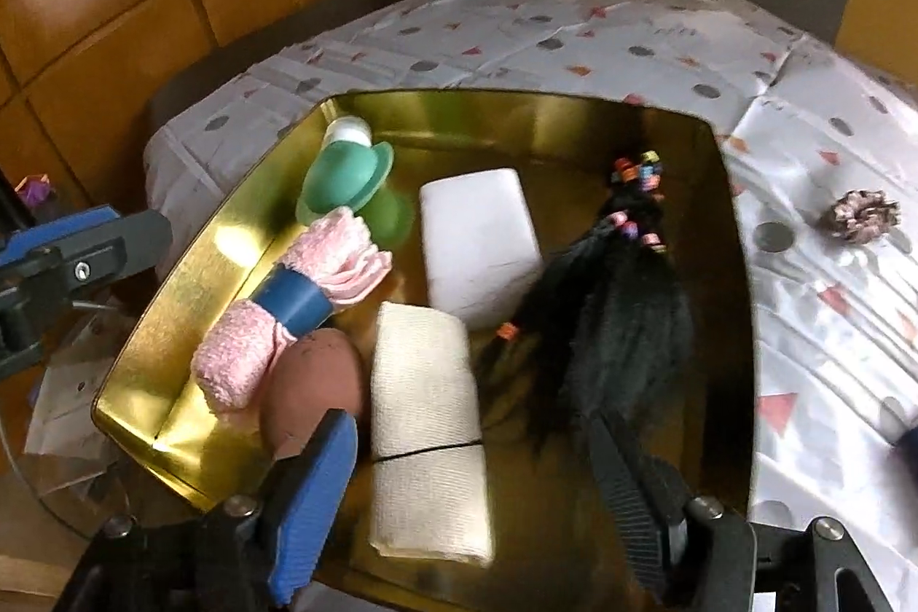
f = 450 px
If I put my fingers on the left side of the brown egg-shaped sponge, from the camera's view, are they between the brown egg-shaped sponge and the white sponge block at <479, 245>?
no
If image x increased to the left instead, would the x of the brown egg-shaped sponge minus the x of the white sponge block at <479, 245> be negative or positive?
positive
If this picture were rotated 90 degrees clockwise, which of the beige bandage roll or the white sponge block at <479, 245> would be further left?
the beige bandage roll
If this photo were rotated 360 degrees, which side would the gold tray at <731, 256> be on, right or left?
right
